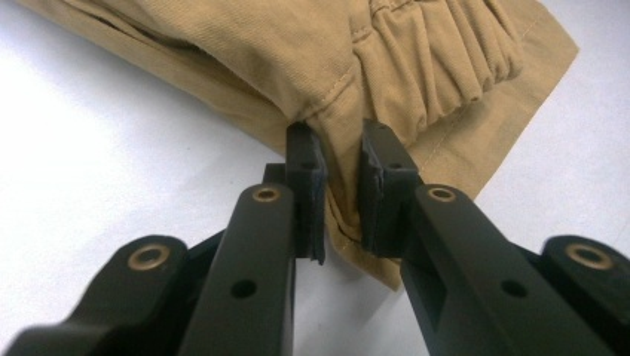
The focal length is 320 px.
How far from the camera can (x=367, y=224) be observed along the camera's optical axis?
71 millimetres

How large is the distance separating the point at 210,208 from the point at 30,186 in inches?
2.11

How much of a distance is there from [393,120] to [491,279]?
55mm

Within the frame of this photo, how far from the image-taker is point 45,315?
88 millimetres

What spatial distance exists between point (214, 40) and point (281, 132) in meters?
0.03

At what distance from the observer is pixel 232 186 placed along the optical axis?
0.348 feet

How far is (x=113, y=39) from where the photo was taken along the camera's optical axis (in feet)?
0.29

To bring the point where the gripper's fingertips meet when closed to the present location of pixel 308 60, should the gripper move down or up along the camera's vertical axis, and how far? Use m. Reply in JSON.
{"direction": "up", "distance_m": 0.021}

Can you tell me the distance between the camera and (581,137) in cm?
13.1

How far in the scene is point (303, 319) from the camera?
98 mm

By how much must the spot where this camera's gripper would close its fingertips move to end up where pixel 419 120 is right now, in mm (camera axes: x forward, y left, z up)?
(-18, -24, 11)

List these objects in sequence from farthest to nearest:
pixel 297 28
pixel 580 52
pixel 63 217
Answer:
pixel 580 52
pixel 63 217
pixel 297 28

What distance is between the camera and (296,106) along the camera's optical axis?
72mm

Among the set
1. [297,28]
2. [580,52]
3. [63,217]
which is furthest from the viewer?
[580,52]

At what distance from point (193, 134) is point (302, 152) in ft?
0.19

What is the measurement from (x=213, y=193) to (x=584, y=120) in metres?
0.15

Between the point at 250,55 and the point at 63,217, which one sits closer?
the point at 250,55

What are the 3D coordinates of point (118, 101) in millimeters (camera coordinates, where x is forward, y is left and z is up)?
(108, 67, 26)

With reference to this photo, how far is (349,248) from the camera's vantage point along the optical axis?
8.6 centimetres

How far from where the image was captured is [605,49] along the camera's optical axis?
0.15 m

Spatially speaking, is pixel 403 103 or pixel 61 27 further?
pixel 61 27

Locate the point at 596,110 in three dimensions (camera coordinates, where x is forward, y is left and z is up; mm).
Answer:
(136, -120, 29)

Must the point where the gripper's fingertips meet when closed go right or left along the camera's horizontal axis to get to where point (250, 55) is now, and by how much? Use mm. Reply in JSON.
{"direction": "left", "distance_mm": 18}

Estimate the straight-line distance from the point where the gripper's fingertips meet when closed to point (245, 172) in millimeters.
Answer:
28

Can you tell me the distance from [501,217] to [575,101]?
2.63 inches

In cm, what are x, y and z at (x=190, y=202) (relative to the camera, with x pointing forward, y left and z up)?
(10.3, 4.0, -0.8)
